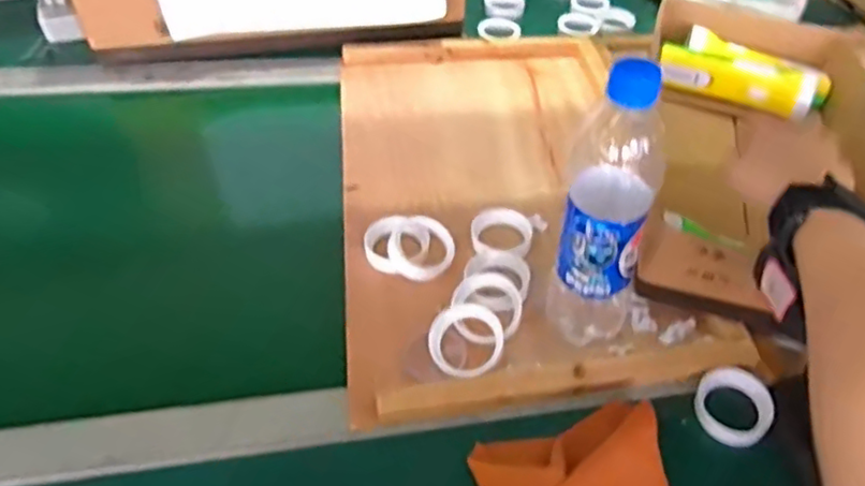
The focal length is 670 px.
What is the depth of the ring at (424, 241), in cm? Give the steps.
Endpoints: (421, 215), (421, 282)
True size ≈ 5.7 cm
Size in pixels = 282 − 215 = 67 px
Depth = focal length × true size / size in pixels = 670 × 5.7 / 67 = 57.0 cm
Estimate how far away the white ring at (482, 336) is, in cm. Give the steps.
Endpoints: (427, 341), (505, 341)
True size ≈ 5.8 cm
Size in pixels = 505 − 427 = 78 px
Depth = focal length × true size / size in pixels = 670 × 5.8 / 78 = 49.8 cm
